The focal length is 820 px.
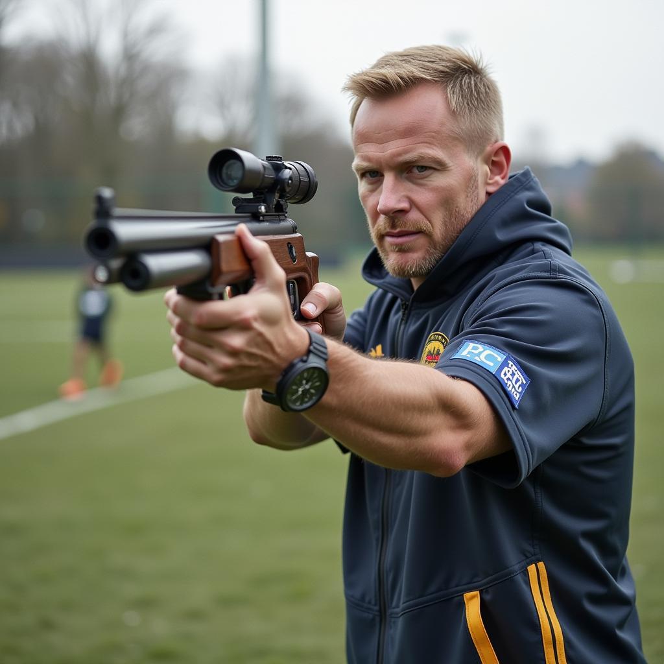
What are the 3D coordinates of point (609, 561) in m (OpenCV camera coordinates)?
(0.89, 0.73, 2.63)

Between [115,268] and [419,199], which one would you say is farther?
[419,199]

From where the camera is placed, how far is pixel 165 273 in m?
1.71

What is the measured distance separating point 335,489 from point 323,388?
6.05 m

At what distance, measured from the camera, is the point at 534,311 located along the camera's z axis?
2285mm

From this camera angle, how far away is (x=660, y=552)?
6090mm

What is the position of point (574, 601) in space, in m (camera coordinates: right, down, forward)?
(0.74, 0.82, 2.49)

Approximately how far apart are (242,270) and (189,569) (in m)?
4.62

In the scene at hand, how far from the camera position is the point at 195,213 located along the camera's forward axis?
6.31ft

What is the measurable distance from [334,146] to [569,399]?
167ft

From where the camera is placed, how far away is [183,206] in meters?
39.4

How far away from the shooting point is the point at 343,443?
2078 mm

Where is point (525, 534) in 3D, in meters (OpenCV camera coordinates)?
(0.58, 0.61, 2.46)

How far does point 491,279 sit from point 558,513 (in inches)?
29.6

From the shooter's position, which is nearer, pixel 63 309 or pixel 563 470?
pixel 563 470

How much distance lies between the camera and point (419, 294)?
2930 mm

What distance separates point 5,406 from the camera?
11.5 m

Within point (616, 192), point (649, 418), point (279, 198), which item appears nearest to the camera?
point (279, 198)

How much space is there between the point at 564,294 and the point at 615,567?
3.15 feet

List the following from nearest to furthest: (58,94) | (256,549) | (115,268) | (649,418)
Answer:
(115,268) < (256,549) < (649,418) < (58,94)

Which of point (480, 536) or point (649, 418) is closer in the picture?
point (480, 536)

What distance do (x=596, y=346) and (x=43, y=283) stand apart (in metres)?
33.6

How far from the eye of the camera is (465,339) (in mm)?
2311
